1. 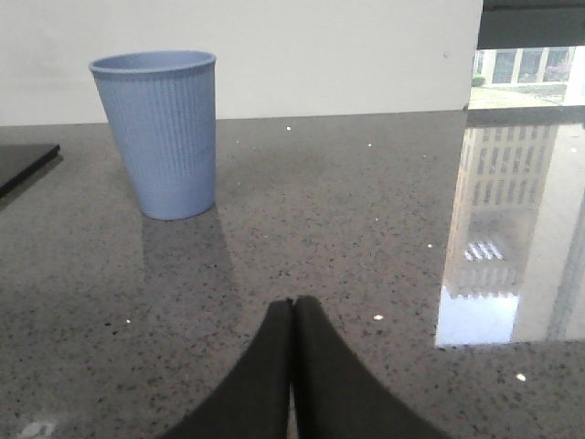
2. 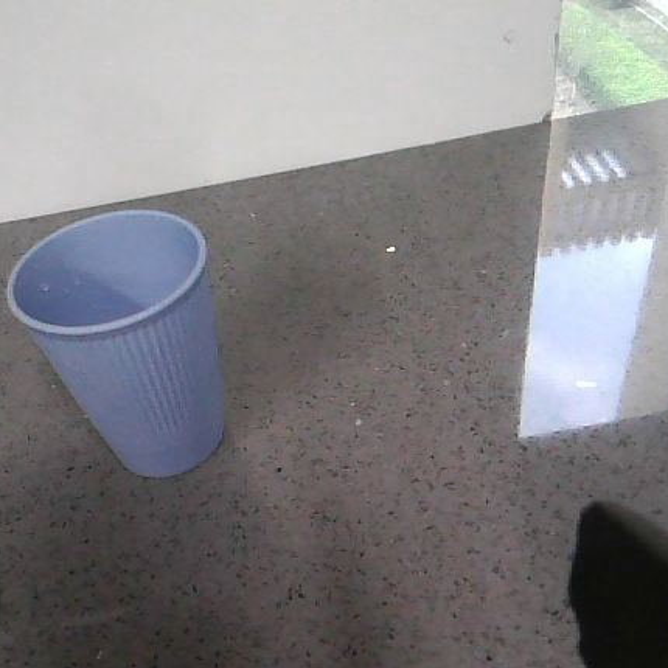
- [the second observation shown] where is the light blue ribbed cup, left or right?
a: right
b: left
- b
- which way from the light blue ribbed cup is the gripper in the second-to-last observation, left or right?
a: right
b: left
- a
